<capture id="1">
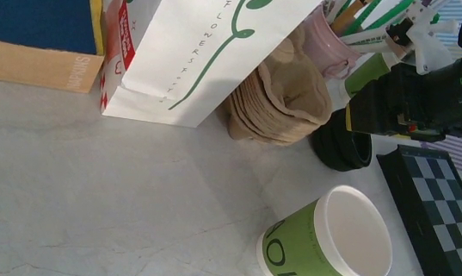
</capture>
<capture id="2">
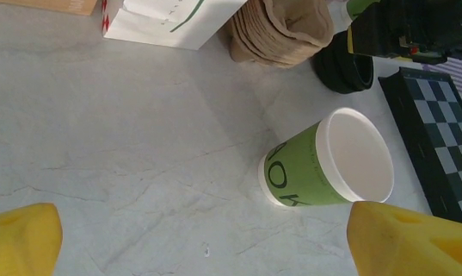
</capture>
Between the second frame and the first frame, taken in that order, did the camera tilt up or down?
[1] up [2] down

[1]

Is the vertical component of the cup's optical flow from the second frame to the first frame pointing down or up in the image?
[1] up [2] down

[2]

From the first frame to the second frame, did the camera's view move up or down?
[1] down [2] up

[1]

